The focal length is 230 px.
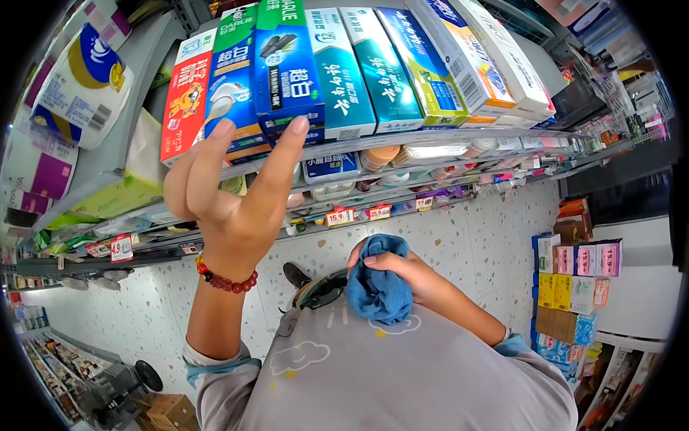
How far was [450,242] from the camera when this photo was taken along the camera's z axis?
1462 mm

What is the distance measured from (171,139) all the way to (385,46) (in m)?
0.234

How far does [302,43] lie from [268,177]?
117 mm

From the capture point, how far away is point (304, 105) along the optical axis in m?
0.139

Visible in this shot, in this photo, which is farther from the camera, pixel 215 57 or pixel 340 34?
pixel 340 34

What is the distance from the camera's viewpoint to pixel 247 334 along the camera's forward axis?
1219mm

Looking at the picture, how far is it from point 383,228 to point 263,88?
1.349 metres

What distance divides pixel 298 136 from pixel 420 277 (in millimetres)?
236

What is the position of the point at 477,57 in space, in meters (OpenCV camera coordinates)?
(0.141, -0.166, 0.166)

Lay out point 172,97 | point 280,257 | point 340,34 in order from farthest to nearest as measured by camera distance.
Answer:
point 280,257, point 340,34, point 172,97

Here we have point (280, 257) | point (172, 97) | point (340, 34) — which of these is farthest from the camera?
point (280, 257)

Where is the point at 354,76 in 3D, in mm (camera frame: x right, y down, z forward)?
(9, -135, 191)

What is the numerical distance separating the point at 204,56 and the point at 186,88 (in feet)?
0.138

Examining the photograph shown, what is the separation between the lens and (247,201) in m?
0.152

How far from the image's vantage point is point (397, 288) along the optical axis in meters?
0.258

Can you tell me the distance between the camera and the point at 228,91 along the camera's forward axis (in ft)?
0.469

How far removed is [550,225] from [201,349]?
263.8cm

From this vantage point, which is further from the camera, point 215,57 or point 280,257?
point 280,257

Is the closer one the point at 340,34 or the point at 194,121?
the point at 194,121

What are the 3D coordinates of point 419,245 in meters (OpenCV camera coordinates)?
(0.496, 0.197, 1.451)

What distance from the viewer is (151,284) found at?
1.087m

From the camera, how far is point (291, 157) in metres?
0.149

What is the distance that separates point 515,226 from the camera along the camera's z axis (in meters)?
1.565
